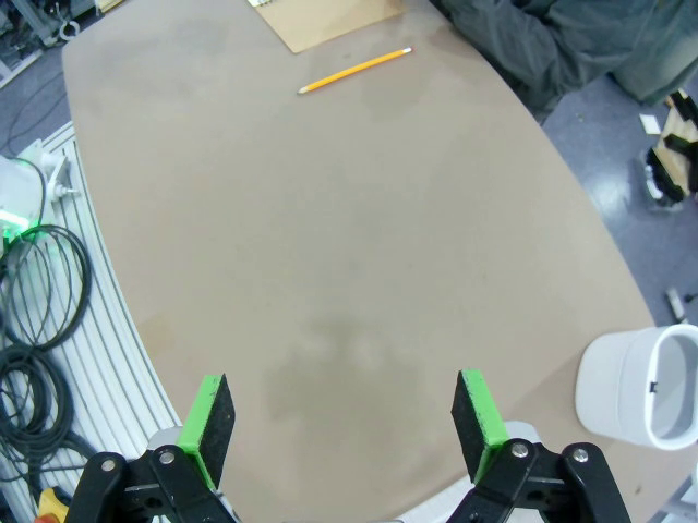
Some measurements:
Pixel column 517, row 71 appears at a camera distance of 482 millimetres.
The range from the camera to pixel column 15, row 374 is 519 millimetres.
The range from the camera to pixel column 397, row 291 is 441 millimetres.
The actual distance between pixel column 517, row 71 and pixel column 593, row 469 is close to 556 millimetres.
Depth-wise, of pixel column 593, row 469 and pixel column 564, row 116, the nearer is pixel column 593, row 469.
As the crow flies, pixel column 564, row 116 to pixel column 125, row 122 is 1733 millimetres.
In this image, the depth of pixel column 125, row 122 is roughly 476 millimetres.
